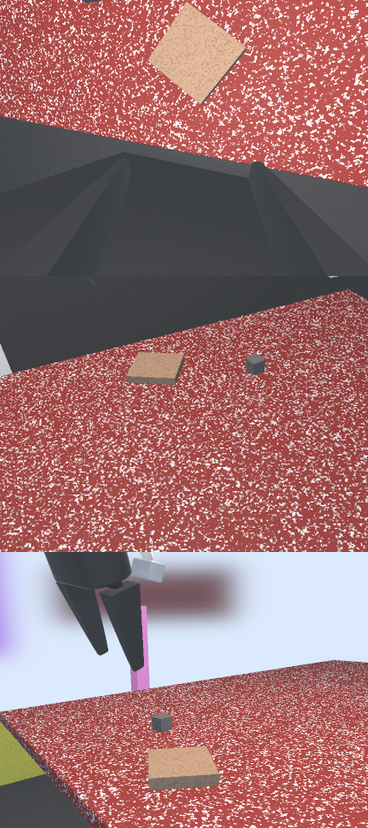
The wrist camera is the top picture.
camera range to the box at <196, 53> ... 11.1 inches
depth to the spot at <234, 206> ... 31.5 inches
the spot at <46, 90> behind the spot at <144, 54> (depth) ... 2.6 inches
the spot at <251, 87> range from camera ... 11.3 inches
